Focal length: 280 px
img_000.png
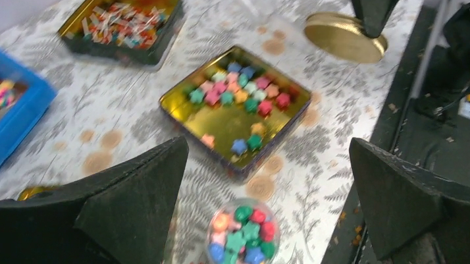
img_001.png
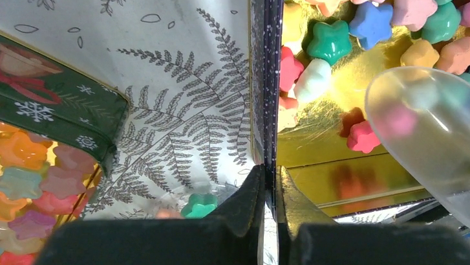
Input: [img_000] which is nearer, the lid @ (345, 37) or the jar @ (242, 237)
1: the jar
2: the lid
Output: 2
